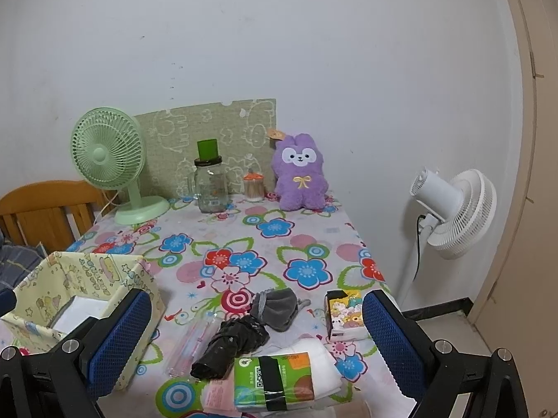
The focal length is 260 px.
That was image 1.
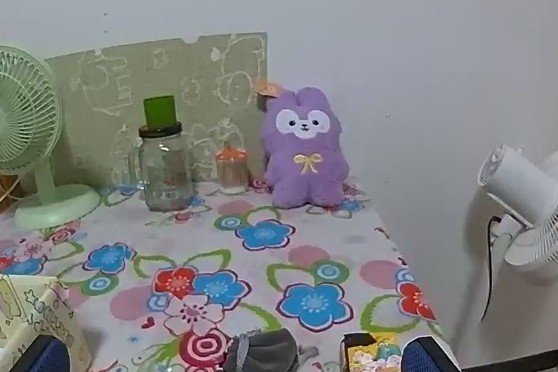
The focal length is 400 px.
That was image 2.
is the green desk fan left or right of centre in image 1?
left
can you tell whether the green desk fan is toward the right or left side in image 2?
left
